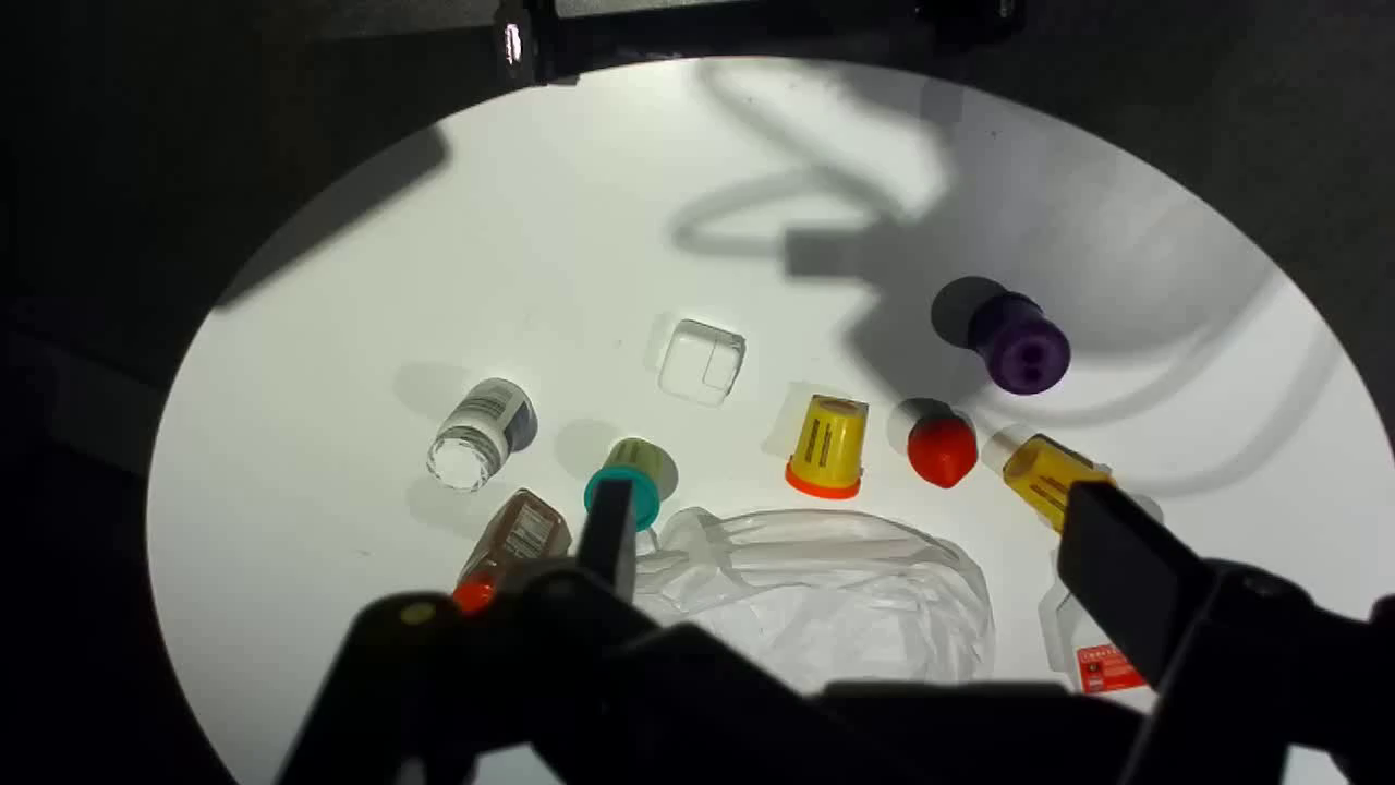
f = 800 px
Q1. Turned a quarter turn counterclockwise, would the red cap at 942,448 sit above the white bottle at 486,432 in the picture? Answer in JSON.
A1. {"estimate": "yes"}

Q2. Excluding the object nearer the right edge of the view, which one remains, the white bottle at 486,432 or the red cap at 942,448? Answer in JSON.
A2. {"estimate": "the white bottle"}

